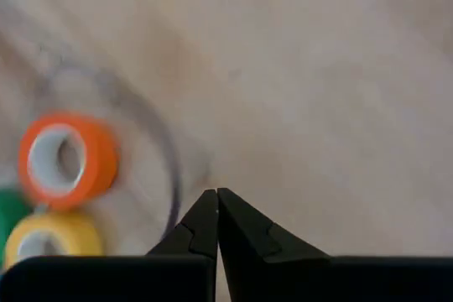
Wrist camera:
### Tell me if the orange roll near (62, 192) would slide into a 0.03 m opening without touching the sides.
No

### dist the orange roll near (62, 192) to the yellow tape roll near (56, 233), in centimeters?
~2.8 cm

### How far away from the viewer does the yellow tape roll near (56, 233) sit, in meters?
~0.173 m

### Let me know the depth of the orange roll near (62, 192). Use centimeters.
~17.0 cm

